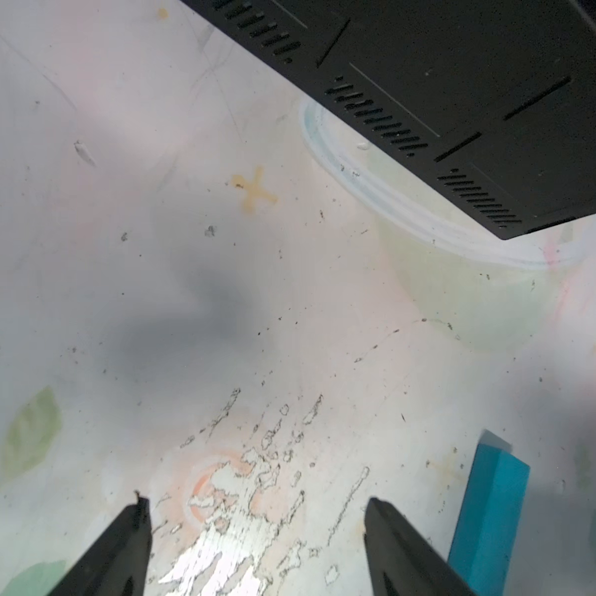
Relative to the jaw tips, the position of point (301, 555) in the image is lower.
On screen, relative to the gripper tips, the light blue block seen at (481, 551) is lower.
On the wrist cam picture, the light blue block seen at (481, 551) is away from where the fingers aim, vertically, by 10.4cm down.
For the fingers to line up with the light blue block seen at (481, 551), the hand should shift 12.2cm right.
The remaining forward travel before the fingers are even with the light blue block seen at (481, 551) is 4.5cm.
